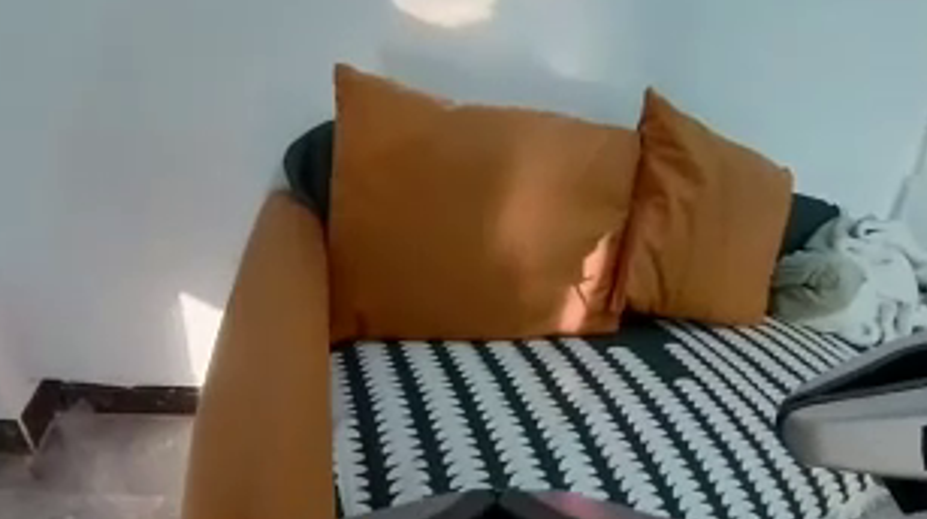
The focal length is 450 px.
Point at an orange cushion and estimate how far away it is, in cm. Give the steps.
Pixel: (472, 224)
Edges: (475, 337), (486, 108)
Span in the image = √((486 − 475)² + (337 − 108)²) = 229 px
Actual span ≈ 32.4 cm
Depth = focal length × actual span / span in the image = 450 × 32.4 / 229 = 63.7 cm
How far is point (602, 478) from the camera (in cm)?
49.1
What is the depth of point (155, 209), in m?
0.593
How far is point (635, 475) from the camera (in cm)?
50.3
